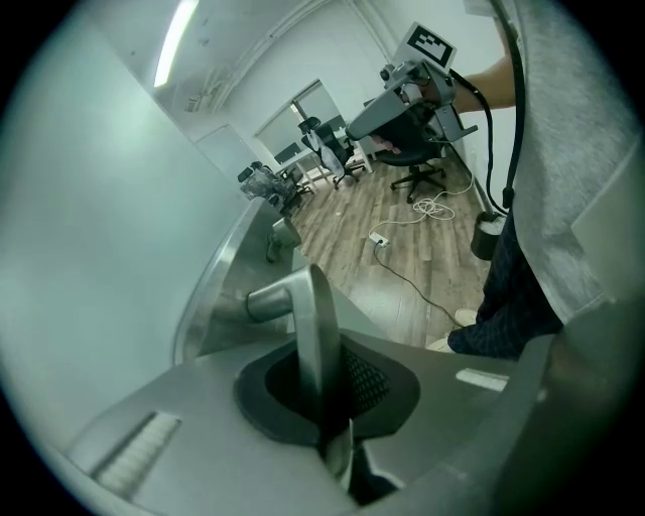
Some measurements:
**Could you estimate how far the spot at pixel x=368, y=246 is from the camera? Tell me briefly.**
Roughly 1.38 meters from the viewpoint.

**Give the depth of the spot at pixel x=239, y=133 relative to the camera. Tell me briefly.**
It's roughly 2.67 meters from the lens.

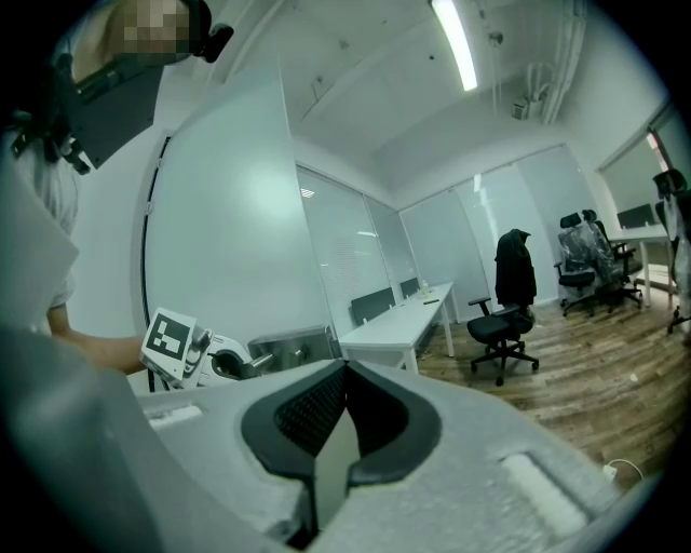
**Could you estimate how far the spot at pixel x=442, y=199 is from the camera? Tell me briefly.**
Roughly 2.43 meters from the viewpoint.

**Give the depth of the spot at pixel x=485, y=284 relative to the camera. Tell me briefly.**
It's roughly 2.18 meters from the lens.

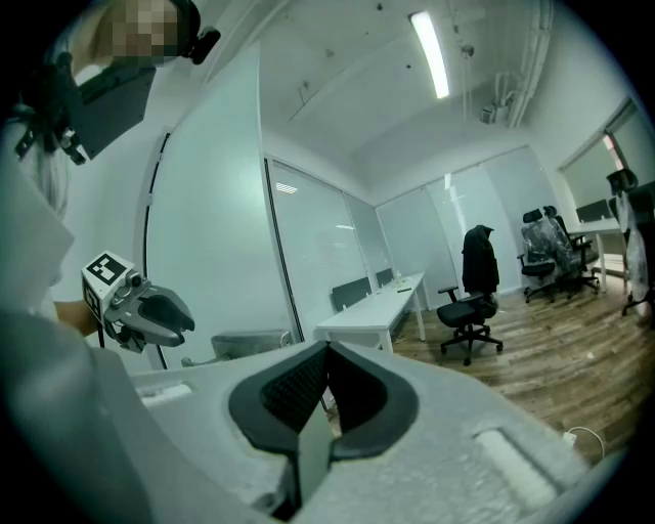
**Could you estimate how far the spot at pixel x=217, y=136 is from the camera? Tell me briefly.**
Roughly 0.85 meters from the viewpoint.

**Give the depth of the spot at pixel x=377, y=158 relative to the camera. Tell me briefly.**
It's roughly 2.81 meters from the lens.

